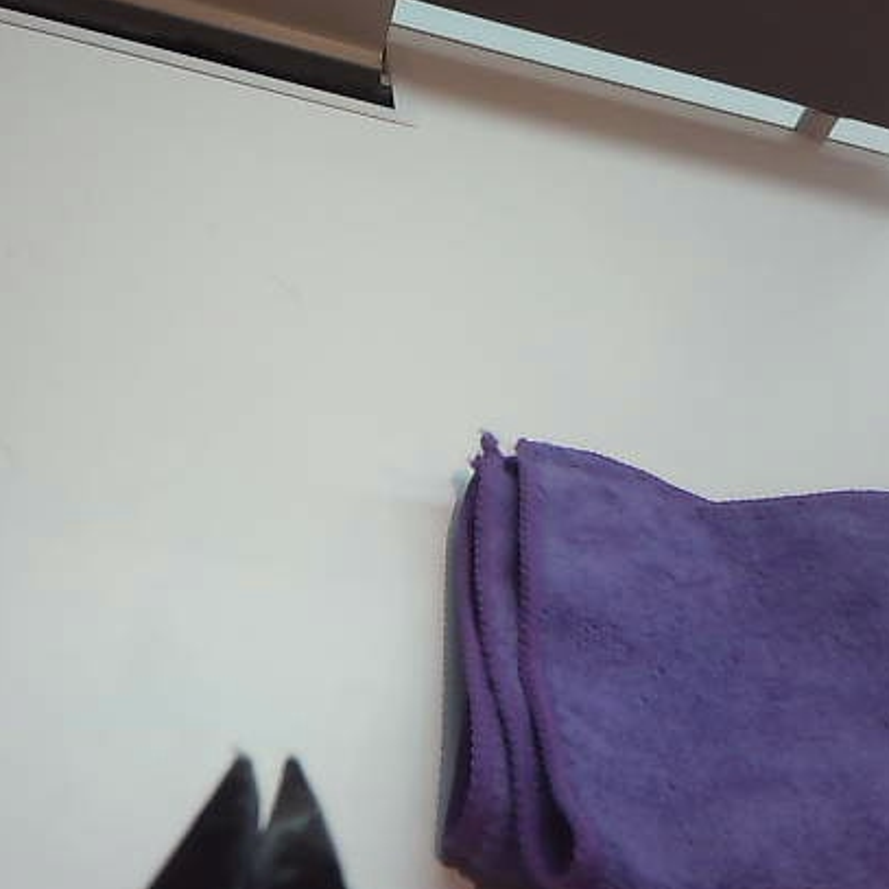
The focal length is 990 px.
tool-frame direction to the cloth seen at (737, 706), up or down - Down.
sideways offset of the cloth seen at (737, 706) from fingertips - 10 centimetres right.
